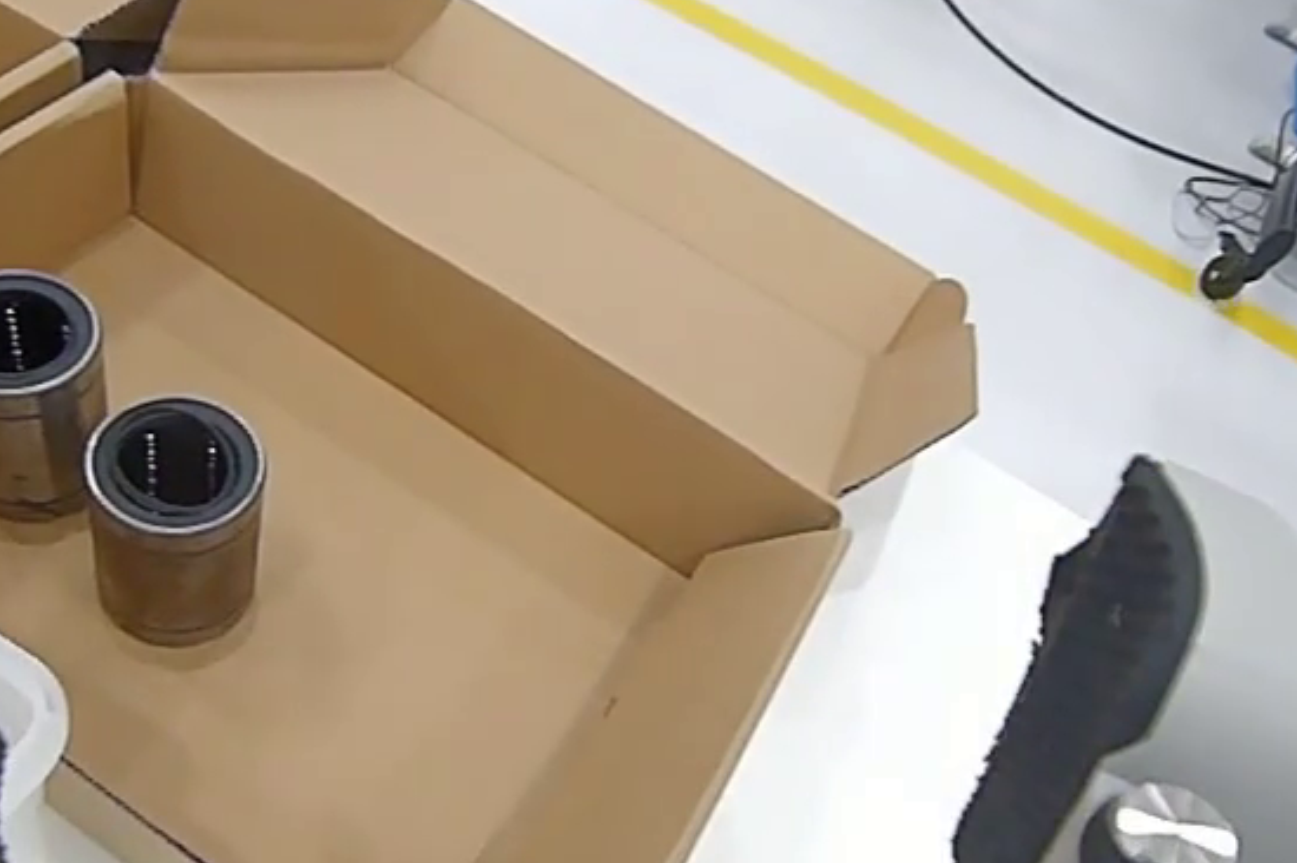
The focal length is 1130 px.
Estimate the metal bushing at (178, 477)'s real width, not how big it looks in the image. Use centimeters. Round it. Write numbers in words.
Five centimetres.
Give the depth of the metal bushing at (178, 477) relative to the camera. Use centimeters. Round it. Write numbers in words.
Thirty-six centimetres.
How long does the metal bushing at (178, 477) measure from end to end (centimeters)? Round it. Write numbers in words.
Eight centimetres.
